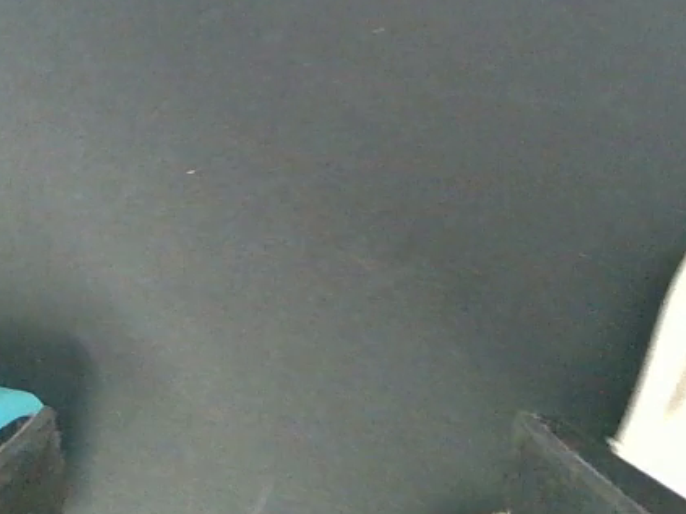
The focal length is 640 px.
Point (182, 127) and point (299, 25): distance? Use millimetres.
51 millimetres
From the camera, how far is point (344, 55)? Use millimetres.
202 millimetres
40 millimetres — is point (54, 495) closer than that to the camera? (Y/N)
N
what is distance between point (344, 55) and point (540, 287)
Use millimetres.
92 millimetres
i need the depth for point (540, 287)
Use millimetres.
187 millimetres
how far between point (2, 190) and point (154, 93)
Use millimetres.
62 millimetres
